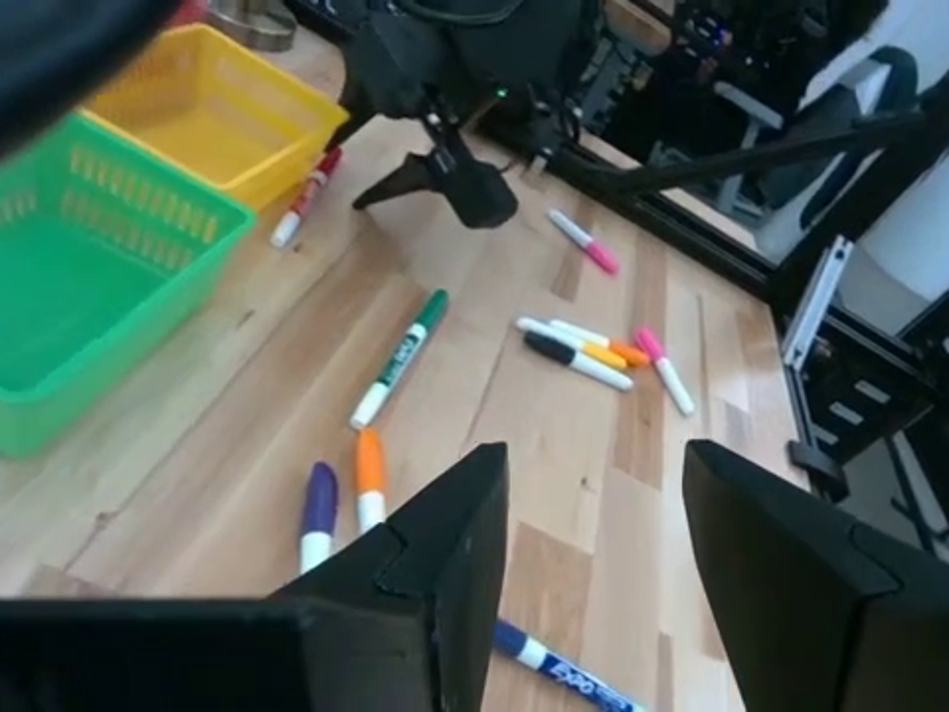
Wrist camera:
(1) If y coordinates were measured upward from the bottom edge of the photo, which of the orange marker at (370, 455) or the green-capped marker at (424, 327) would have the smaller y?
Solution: the orange marker
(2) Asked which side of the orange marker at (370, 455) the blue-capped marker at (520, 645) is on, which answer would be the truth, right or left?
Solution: right
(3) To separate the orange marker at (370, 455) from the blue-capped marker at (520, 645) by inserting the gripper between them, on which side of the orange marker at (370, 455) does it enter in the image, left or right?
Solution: right
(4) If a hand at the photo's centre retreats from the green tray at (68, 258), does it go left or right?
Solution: right
